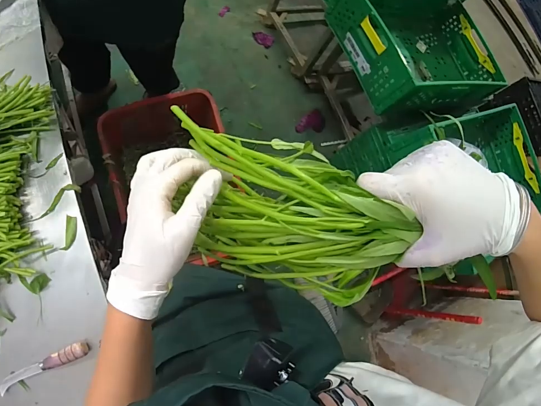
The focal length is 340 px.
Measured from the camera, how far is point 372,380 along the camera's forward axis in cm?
28.8

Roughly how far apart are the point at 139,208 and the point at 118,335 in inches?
4.40

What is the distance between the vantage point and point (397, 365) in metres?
1.290

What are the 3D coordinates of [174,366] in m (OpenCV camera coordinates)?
(-0.126, 0.223, 0.414)

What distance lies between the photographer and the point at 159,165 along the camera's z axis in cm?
28.4

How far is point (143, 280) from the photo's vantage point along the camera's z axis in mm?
249

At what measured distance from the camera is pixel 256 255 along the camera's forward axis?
0.282 meters

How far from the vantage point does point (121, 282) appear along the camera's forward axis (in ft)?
0.828

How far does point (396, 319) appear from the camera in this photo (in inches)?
56.49

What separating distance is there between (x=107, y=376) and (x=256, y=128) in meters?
1.328

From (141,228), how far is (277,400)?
164mm

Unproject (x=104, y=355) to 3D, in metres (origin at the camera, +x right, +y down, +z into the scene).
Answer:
(-0.146, 0.137, 0.257)

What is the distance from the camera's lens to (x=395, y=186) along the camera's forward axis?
0.225m

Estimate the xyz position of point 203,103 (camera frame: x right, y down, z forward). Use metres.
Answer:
(-0.223, -0.355, 1.158)

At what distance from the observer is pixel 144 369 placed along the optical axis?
264 mm

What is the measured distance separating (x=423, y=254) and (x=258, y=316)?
0.275 metres

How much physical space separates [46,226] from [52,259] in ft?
0.189
